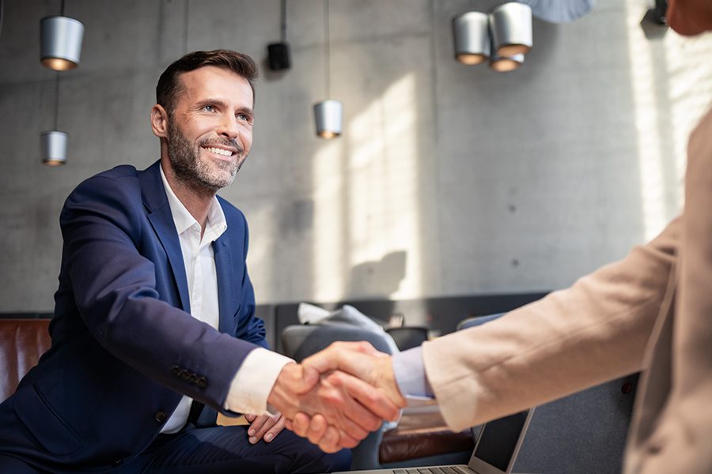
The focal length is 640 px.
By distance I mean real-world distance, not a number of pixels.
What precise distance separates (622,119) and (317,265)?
332 cm

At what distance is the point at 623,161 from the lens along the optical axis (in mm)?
6094

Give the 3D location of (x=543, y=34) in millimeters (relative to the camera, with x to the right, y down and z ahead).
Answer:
(1873, -2022, 6398)

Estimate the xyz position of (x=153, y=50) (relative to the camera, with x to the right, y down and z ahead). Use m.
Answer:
(-2.38, -2.19, 7.52)

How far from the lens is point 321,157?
22.5 ft

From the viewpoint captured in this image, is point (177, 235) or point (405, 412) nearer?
point (177, 235)

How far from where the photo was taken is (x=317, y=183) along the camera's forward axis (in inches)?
269

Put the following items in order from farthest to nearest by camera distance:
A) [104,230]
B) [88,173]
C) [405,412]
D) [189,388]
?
1. [88,173]
2. [405,412]
3. [104,230]
4. [189,388]

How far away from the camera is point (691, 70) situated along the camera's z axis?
597cm

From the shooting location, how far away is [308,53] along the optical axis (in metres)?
7.05

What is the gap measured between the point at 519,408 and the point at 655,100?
19.4ft

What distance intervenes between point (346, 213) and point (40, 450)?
211 inches

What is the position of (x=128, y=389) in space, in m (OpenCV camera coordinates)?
(-0.53, 0.36, 1.50)

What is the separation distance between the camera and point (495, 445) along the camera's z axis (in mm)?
1399

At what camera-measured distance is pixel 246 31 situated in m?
7.27

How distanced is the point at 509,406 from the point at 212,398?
0.57m

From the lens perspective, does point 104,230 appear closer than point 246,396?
No

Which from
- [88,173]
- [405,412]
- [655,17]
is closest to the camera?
[405,412]

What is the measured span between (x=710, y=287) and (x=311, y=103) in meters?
6.64

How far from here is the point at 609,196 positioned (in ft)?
20.0

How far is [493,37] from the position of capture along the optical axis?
4.78 meters

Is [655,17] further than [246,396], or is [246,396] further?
[655,17]

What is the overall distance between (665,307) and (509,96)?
6.08 m
